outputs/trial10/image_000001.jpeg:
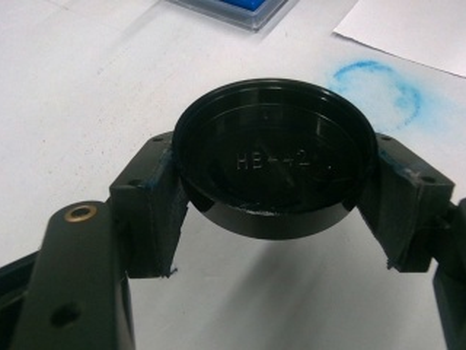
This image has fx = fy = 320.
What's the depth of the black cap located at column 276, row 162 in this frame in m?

~0.102 m

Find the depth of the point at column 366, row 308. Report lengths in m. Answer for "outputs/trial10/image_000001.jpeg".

~0.115 m

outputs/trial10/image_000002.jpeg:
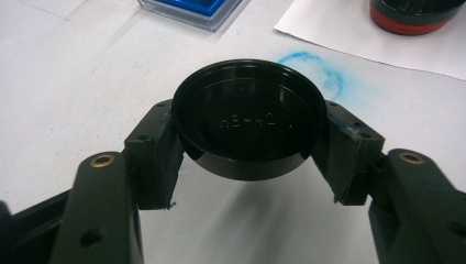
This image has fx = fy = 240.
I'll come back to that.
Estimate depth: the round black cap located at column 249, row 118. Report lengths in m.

~0.099 m

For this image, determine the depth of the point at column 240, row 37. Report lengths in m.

~0.185 m

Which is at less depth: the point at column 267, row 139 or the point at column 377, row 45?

the point at column 267, row 139

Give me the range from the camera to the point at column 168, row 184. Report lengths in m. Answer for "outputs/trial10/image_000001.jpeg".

~0.087 m

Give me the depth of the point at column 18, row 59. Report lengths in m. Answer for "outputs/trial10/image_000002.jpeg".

~0.221 m

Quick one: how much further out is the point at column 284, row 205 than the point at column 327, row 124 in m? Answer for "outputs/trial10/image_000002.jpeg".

~0.036 m

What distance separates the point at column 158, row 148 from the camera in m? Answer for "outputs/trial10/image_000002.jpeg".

~0.072 m

